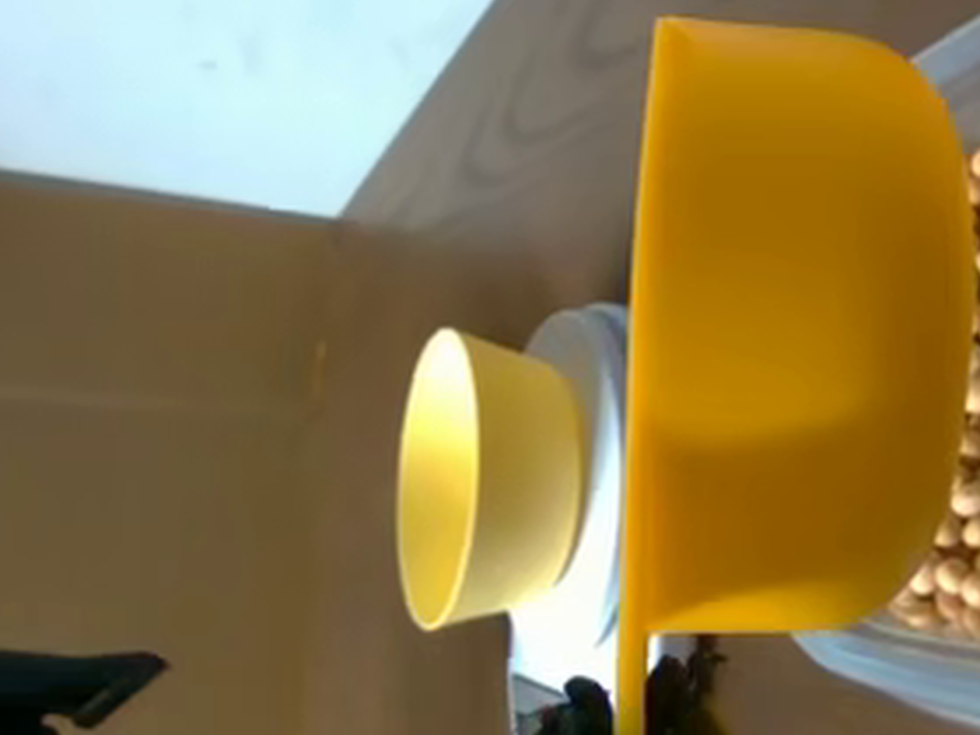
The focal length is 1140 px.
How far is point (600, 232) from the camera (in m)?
0.539
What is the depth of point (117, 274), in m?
1.177
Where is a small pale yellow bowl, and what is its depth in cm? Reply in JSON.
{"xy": [491, 421], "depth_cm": 40.6}
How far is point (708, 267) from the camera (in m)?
0.092
